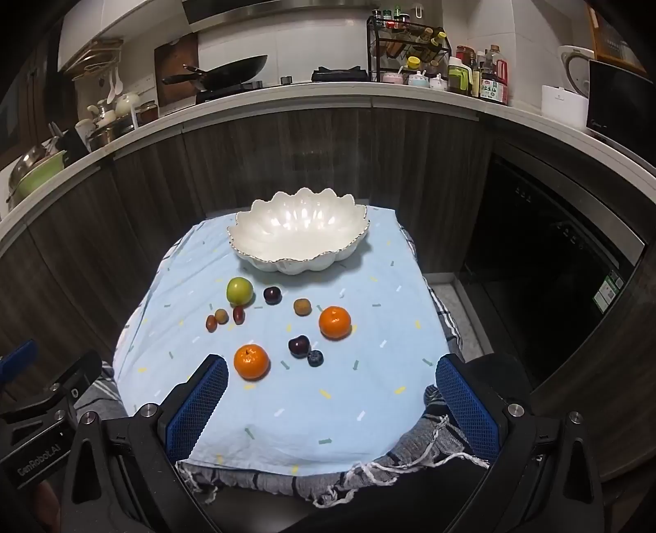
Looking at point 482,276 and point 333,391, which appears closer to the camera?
point 333,391

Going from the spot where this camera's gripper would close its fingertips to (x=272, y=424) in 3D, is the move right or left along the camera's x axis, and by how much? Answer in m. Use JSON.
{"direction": "left", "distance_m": 0.072}

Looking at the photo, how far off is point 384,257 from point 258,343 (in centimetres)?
28.5

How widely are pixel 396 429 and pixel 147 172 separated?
1018 mm

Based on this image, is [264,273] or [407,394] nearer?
[407,394]

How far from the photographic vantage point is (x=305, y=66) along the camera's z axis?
2.880 ft

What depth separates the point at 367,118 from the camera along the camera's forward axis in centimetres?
62.1

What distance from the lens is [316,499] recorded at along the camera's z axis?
18.8 centimetres

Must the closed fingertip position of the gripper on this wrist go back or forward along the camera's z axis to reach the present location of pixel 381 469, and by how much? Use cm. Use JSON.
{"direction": "forward", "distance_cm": 4.2}

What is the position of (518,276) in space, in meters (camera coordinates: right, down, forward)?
(0.548, -0.018, 0.601)

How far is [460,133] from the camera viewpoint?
2.070 feet

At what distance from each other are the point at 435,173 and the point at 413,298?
55.4cm

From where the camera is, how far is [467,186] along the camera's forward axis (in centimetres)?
76.0

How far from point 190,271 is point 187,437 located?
49.8 centimetres

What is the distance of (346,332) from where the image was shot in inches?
13.87

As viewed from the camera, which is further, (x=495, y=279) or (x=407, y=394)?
(x=495, y=279)

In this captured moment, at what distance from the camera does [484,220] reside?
29.54 inches

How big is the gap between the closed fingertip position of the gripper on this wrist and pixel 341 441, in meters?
0.188

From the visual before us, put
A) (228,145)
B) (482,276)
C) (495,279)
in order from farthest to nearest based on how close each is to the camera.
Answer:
(482,276)
(495,279)
(228,145)

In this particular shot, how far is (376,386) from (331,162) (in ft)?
2.156

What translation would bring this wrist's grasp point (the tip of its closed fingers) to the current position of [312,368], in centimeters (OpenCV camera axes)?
(-2.8, 7.8, 19.4)

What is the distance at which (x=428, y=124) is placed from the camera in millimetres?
623

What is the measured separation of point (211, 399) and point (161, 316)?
0.407 meters

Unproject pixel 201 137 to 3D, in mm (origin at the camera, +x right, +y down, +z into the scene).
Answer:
(-410, -453, 623)

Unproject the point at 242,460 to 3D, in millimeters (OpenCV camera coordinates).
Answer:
(-110, 219, 241)

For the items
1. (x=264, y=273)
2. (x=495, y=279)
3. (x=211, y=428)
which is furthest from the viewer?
(x=495, y=279)

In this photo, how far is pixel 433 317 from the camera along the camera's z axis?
367 millimetres
